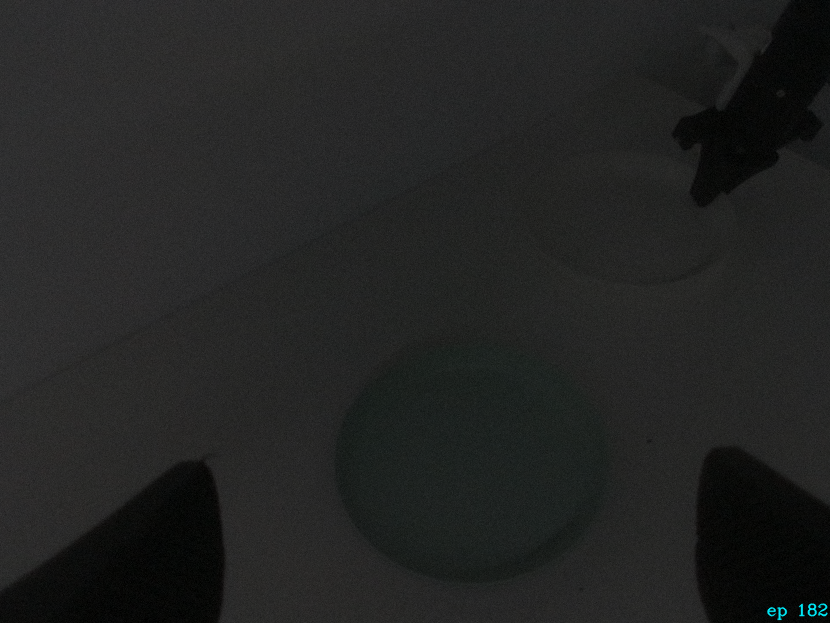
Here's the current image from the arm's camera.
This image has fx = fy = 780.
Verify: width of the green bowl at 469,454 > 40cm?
no
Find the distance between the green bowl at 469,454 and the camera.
From the lens, the green bowl at 469,454 is about 55.4cm away.
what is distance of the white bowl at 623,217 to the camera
The white bowl at 623,217 sits 71.3cm from the camera.
